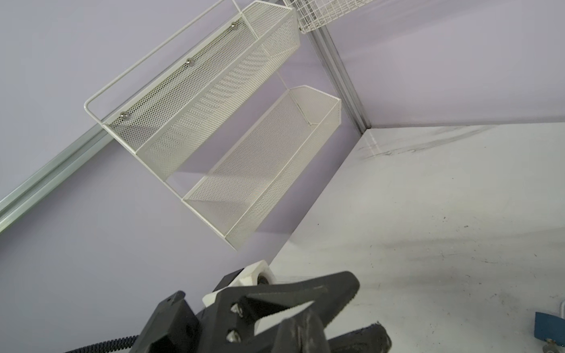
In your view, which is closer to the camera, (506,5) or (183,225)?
(506,5)

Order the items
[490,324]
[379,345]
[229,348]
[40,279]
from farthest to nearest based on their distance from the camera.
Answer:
[40,279] → [490,324] → [379,345] → [229,348]

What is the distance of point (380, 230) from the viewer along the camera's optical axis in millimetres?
491

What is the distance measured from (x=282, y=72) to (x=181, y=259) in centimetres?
43.2

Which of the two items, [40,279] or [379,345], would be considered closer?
[379,345]

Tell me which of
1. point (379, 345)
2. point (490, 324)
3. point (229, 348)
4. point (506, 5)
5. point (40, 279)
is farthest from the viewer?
point (40, 279)

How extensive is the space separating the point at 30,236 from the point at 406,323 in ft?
1.80

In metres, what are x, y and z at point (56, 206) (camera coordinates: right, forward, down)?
(-0.340, 0.432, 0.042)

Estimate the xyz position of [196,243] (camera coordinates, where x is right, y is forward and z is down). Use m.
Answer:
(-0.170, 0.553, 0.125)

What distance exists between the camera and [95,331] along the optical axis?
47.9 cm

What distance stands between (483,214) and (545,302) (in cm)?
13.3

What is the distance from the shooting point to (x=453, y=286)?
35.5 cm

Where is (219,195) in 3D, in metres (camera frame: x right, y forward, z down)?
(-0.121, 0.542, 0.034)

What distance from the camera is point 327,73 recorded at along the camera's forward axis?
707 mm

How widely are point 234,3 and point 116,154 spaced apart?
33.5cm

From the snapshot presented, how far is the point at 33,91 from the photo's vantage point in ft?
1.32

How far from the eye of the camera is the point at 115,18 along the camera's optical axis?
443 millimetres

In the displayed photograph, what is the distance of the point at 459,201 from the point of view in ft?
1.42

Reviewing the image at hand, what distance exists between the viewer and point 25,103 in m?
0.40

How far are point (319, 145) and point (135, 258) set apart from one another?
0.39 meters

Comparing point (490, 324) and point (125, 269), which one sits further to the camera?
point (125, 269)

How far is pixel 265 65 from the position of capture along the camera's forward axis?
1.474 ft

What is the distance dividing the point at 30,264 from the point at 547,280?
0.69 m
